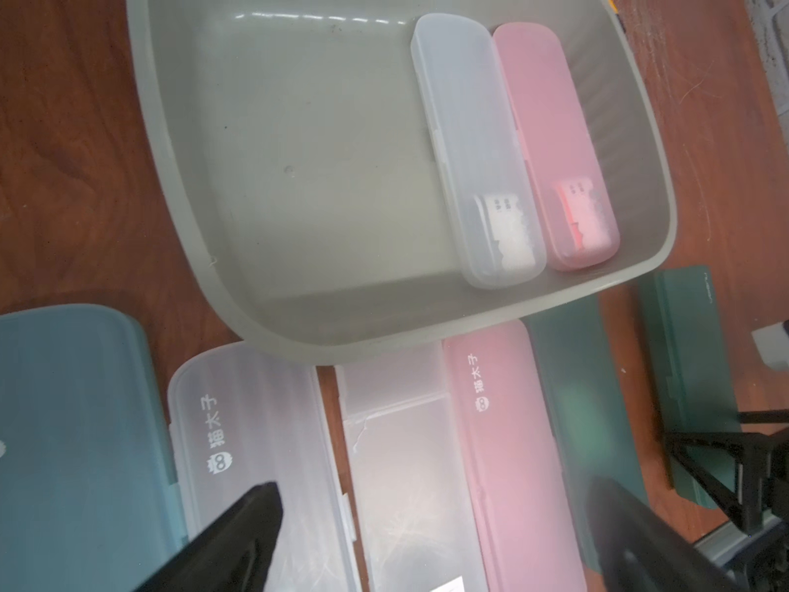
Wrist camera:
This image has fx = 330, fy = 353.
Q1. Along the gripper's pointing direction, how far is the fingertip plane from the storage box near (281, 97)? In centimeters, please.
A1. Something like 20.2 centimeters.

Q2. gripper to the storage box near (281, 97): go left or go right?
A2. Should be left.

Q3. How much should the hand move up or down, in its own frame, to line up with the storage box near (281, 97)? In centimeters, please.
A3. Go 10.4 centimeters up.

